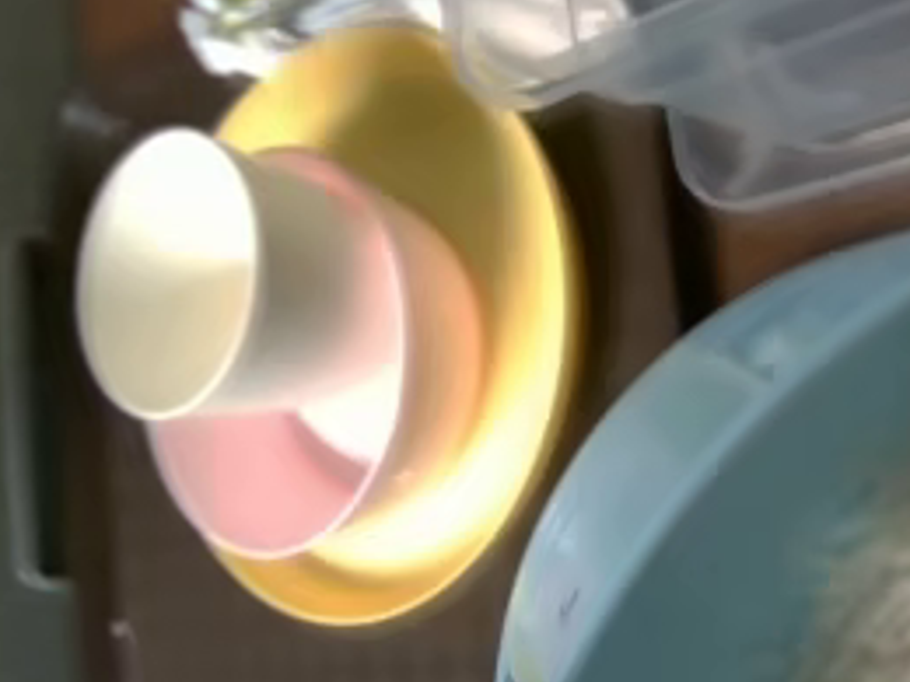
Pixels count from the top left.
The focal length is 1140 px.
How wide is the white cup, for grasping purposes? (Unit: mm) Just the number.
Answer: 89
between the white cup and the pink bowl which is further from camera
Answer: pink bowl
Please report the distance between the lens and the yellow plate. (Unit: mm) Just the number.
Answer: 355
